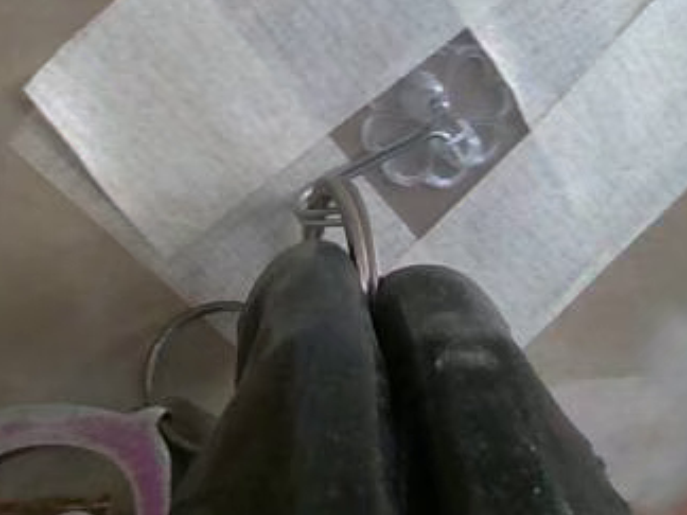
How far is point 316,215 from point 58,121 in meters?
0.036

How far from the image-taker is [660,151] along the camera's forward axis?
13.6cm

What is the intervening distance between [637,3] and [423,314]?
6.3 centimetres

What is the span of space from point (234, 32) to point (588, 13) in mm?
51

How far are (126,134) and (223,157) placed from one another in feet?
0.043

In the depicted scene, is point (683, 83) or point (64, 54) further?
point (683, 83)

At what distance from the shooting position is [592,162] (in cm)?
13.2

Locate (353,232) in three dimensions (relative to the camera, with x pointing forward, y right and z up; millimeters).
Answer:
(113, 1, 3)

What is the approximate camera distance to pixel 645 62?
12.7 centimetres

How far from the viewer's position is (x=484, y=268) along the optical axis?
135 millimetres

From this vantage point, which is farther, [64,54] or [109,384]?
[109,384]

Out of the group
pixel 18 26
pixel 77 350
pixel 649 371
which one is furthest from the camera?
pixel 649 371

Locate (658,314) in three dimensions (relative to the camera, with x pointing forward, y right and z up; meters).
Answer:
(0.154, 0.055, -0.010)

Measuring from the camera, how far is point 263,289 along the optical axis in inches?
3.92

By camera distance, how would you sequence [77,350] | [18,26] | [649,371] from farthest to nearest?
1. [649,371]
2. [77,350]
3. [18,26]

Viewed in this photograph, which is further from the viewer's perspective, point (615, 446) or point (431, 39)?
point (615, 446)

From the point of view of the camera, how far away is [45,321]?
0.112m

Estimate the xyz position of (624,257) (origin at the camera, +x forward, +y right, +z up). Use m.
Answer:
(0.144, 0.046, 0.000)

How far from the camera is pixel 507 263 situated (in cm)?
13.6

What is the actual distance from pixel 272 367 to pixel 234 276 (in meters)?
0.049

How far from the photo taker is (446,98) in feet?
0.388

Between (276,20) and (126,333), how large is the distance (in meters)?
0.047

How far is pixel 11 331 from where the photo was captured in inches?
4.36
